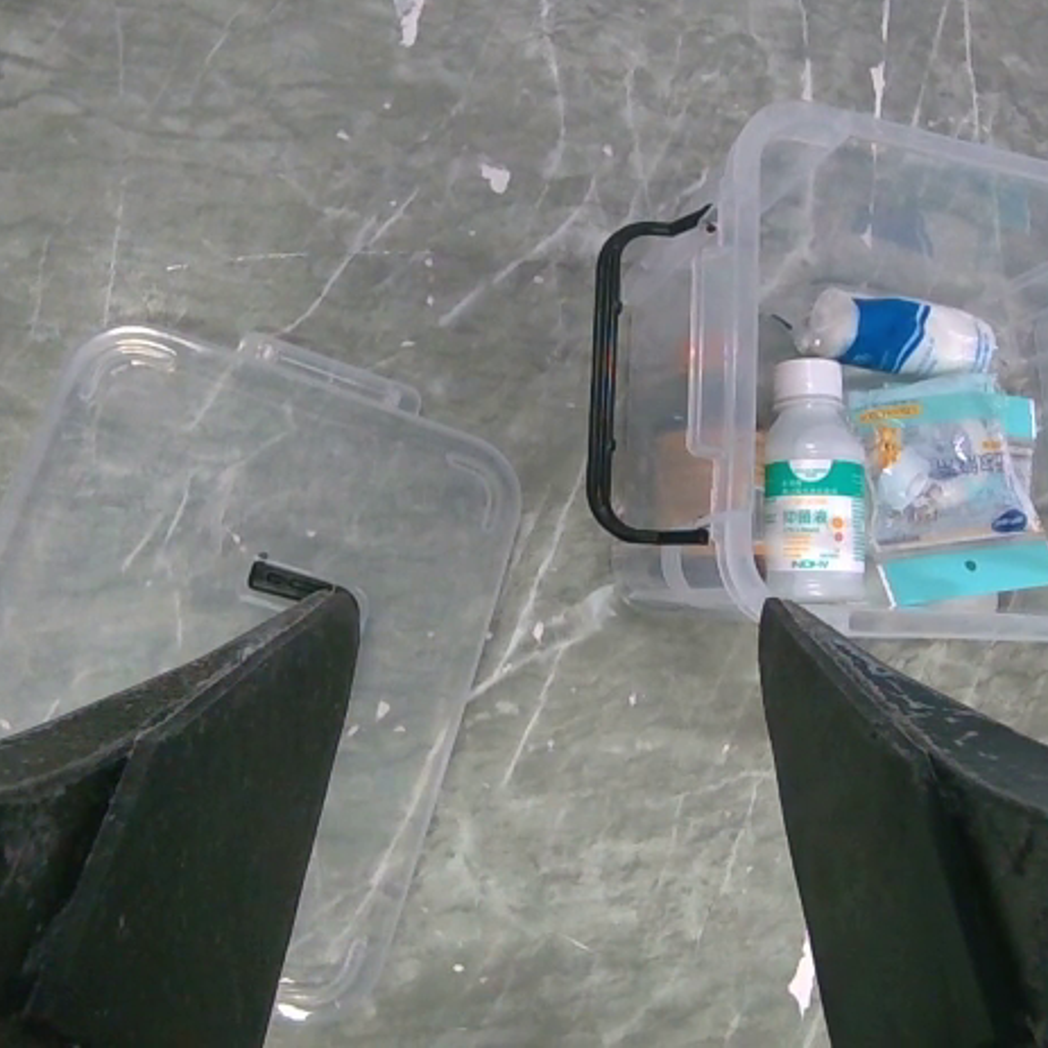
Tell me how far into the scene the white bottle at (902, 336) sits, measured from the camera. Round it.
Approx. 0.38 metres.

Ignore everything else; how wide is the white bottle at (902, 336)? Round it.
Approx. 0.03 metres.

